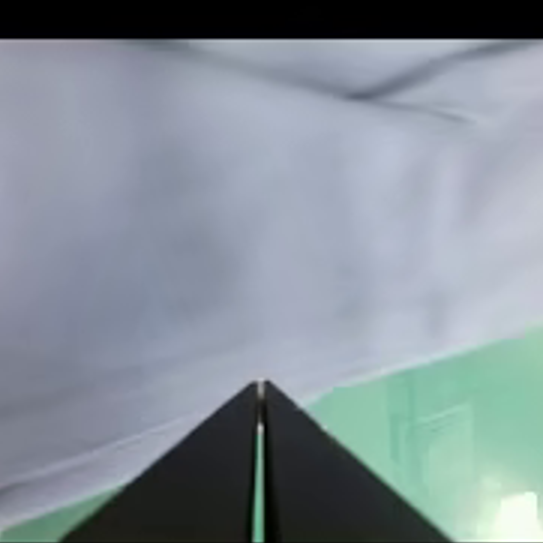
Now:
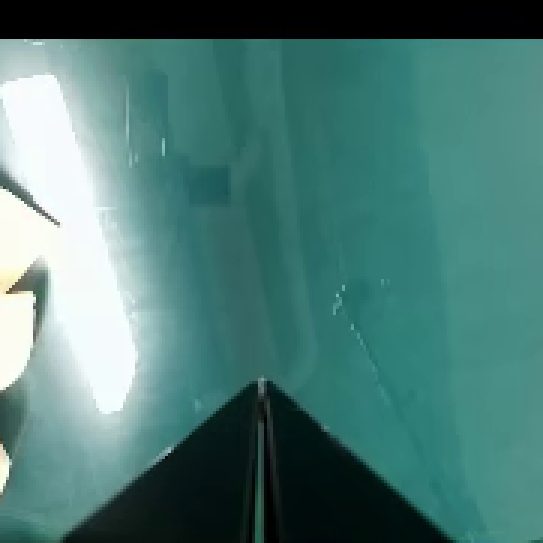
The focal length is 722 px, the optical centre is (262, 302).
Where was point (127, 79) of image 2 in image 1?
out of view
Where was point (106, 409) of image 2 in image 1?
out of view
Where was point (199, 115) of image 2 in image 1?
out of view
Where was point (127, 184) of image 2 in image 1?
out of view
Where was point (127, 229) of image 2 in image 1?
out of view
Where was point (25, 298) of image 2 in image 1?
out of view
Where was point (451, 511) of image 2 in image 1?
out of view
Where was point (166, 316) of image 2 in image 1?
out of view
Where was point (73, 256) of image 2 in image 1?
out of view
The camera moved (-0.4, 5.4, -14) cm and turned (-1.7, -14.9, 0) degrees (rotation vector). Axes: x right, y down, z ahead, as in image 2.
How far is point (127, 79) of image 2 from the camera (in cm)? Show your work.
Same point in image 1: out of view, so can't triangulate
Depth ≈ 35.9 cm
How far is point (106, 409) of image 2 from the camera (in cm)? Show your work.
Same point in image 1: out of view, so can't triangulate
Depth ≈ 41.3 cm
